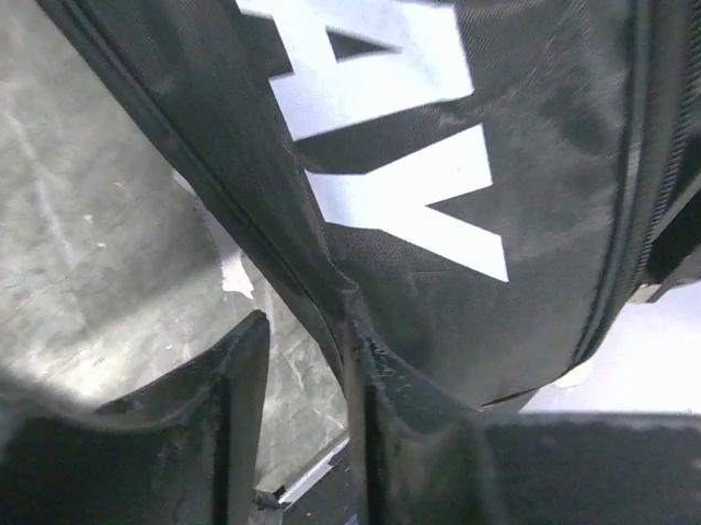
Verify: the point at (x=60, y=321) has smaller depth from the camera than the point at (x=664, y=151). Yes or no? No.
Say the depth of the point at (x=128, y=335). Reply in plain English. From the lens, the point at (x=128, y=335) is about 15.6 cm away.
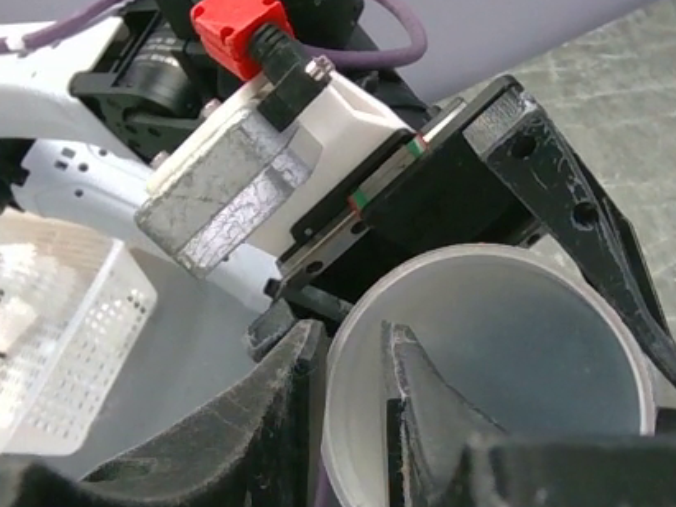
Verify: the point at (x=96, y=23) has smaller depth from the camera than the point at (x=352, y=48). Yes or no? No.
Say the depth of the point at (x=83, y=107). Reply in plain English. From the lens, the point at (x=83, y=107) is about 34.3 cm away.
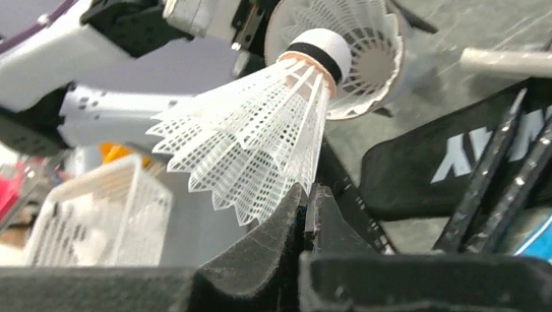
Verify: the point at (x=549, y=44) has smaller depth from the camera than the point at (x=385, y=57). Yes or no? No.
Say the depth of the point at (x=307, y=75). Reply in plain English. From the lens, the point at (x=307, y=75) is about 16.9 cm away.
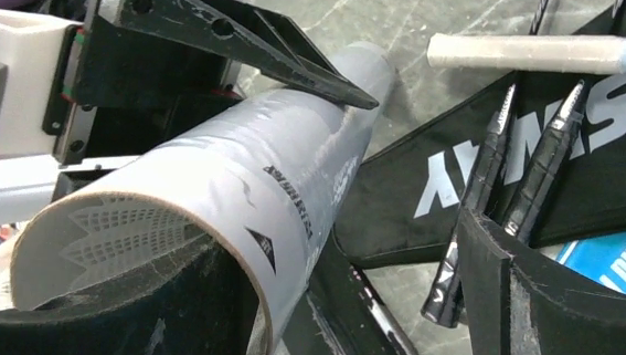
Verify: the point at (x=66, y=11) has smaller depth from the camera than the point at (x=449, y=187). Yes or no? Yes.
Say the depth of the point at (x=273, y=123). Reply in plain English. From the lens, the point at (x=273, y=123) is about 17.4 cm away.
